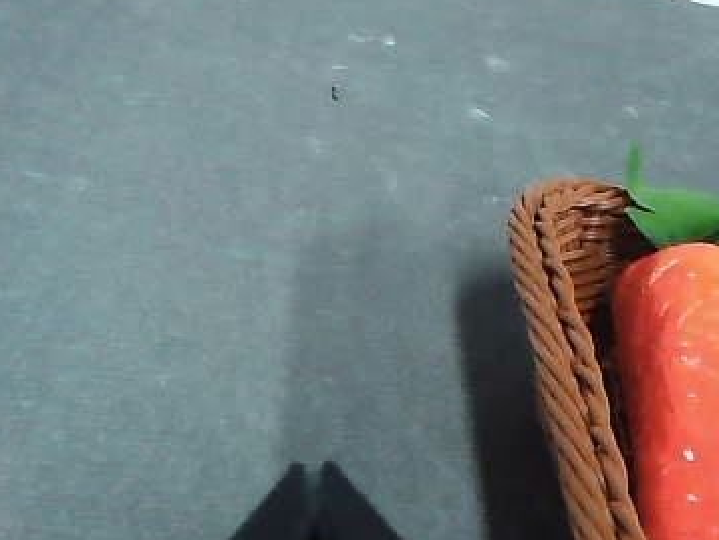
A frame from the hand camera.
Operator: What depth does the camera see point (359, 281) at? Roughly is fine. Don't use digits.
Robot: thirty-five centimetres
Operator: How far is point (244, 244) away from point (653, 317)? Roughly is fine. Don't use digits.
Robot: sixteen centimetres
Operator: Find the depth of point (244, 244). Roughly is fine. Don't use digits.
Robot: thirty-six centimetres
